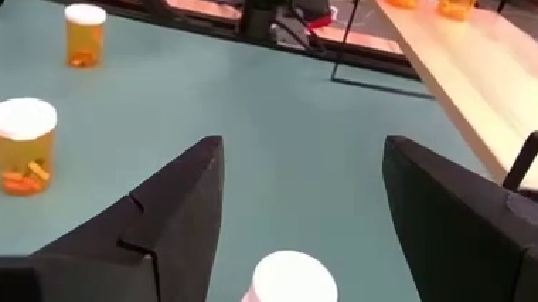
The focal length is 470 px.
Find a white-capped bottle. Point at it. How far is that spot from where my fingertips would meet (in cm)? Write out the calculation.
Where the fingertips would meet: pixel (317, 162), depth ≈ 10.9 cm
White-capped bottle: pixel (286, 295), depth ≈ 23.5 cm
Ahead = object depth − fingertip depth = 23.5 − 10.9 = 12.6 cm
Right of the fingertips ≈ -0.3 cm
Down from the fingertips ≈ 8.9 cm
Total distance = √(ahead² + right² + down²) = √(12.6² + (-0.3)² + 8.9²) = 15.4 cm
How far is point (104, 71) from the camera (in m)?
0.565
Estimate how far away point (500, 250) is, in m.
0.065
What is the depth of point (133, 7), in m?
0.723
